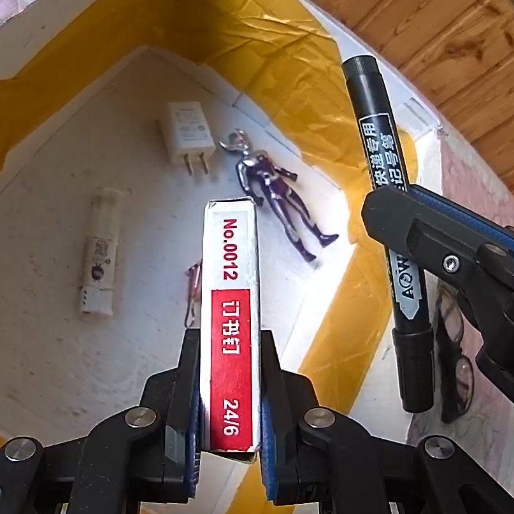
Please work out how wide the box @ (228, 376) is. In inches, please. The span of the box @ (228, 376) from edge to edge is 0.6 inches.
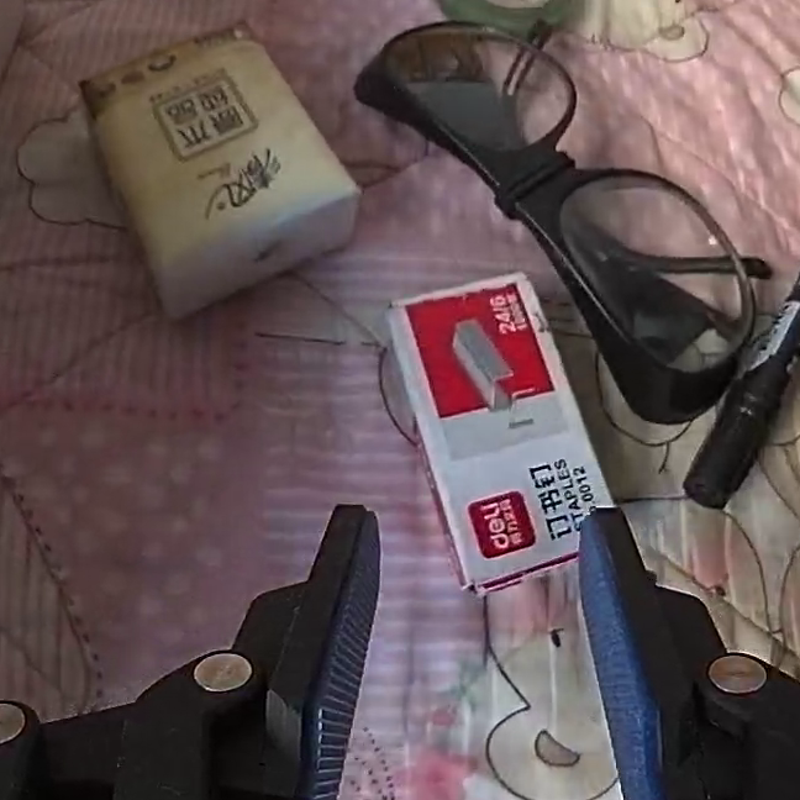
Please work out how wide the cardboard box @ (506, 447) is. In inches, please. The span of the cardboard box @ (506, 447) from edge to edge is 1.5 inches.
